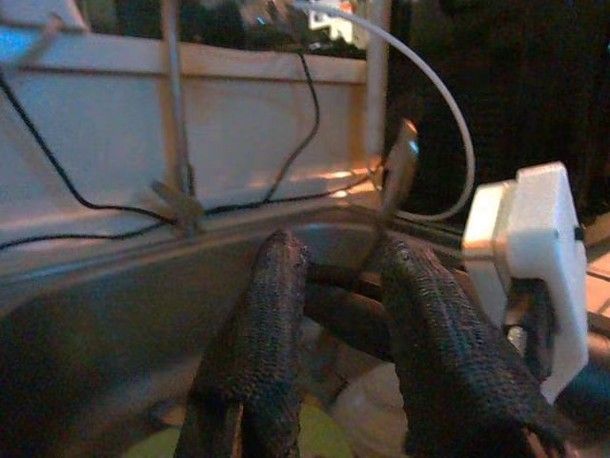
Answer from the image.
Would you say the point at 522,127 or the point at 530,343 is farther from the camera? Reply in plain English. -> My answer is the point at 522,127.
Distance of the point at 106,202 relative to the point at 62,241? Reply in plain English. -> Close to 6.7 centimetres.
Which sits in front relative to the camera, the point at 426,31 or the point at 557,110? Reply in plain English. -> The point at 557,110, by the look of it.
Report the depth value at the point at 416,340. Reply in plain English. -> It's roughly 7.2 centimetres from the lens.
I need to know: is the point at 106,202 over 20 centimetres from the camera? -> yes
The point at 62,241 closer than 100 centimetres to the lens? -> yes
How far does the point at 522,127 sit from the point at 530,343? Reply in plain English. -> It comes to 43.4 centimetres.
